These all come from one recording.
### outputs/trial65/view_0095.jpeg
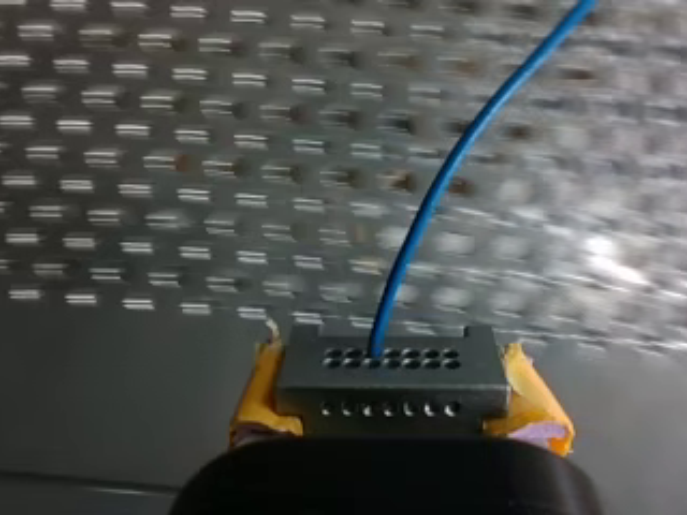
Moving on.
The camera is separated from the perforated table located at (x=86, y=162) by 23 centimetres.
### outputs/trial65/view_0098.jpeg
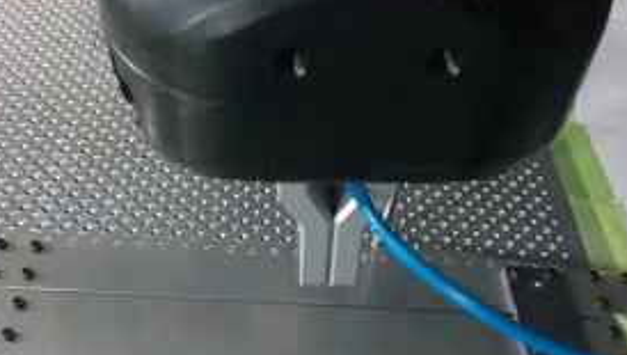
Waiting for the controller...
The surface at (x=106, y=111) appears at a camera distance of 73 centimetres.
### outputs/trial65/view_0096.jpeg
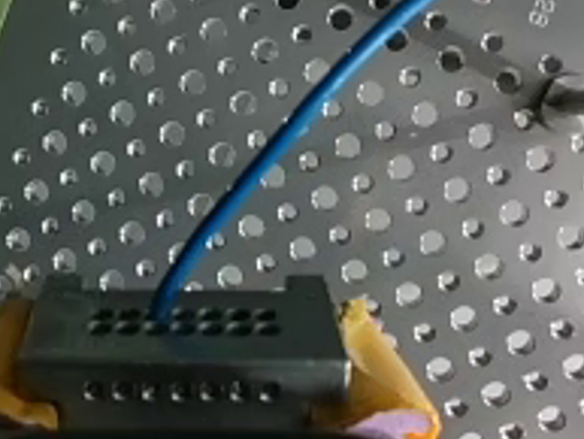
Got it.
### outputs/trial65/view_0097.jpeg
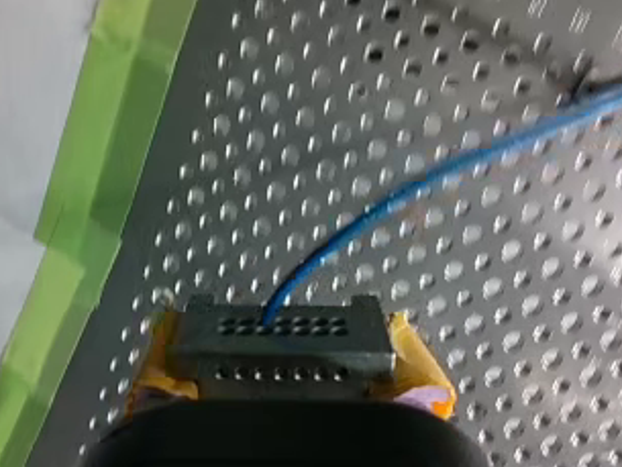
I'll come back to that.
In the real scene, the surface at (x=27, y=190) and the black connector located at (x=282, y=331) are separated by 28 centimetres, point to point.
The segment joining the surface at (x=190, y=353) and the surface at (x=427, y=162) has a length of 22 centimetres.
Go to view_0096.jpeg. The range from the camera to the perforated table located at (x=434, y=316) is 33 centimetres.
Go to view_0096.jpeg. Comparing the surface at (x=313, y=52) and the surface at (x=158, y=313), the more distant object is the surface at (x=313, y=52).
